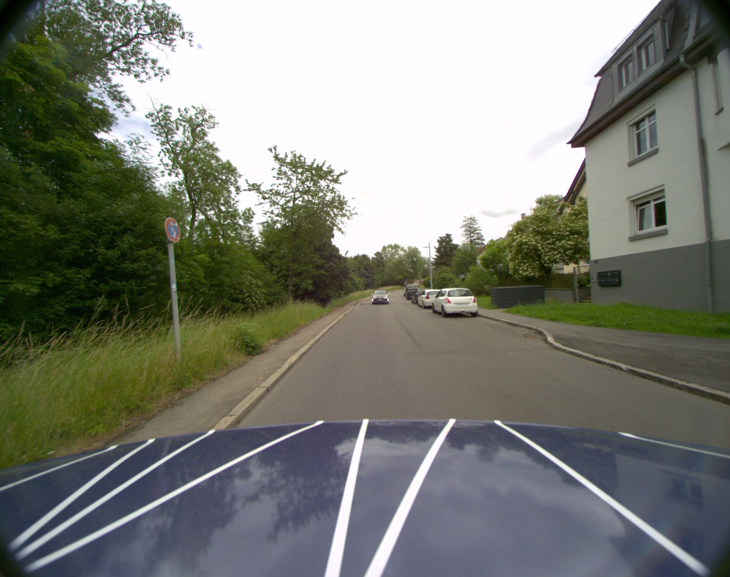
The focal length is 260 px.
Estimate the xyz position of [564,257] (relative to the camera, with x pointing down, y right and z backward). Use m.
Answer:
(-2.19, 12.65, -16.37)

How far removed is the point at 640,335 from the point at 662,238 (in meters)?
6.59

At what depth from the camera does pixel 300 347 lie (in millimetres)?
7224

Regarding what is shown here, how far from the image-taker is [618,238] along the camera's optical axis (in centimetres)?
1223

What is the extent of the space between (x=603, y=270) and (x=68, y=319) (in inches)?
889

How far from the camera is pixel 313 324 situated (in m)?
12.2

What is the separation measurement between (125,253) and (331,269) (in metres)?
25.2

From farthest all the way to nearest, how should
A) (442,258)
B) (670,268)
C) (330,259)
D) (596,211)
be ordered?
(442,258), (330,259), (596,211), (670,268)

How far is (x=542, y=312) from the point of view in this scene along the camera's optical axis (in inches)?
456

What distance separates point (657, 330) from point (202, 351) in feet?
37.3

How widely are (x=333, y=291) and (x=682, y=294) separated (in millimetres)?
29128

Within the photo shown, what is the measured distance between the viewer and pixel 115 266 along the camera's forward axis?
8.96 meters

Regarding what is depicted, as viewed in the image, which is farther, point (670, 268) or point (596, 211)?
point (596, 211)

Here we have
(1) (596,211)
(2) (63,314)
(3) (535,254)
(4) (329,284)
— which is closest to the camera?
(2) (63,314)

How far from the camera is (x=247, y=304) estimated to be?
2023cm

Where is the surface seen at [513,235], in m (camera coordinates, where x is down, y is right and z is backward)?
(-3.88, 10.36, -18.01)

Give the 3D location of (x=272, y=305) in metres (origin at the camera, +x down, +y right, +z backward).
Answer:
(1.46, -9.92, -26.95)

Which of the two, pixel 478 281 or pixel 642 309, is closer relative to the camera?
pixel 642 309

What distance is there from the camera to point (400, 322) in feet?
39.2

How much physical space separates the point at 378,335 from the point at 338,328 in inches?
111

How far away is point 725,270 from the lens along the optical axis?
8435 millimetres

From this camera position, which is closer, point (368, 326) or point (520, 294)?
point (368, 326)

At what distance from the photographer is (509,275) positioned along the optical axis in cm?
2265
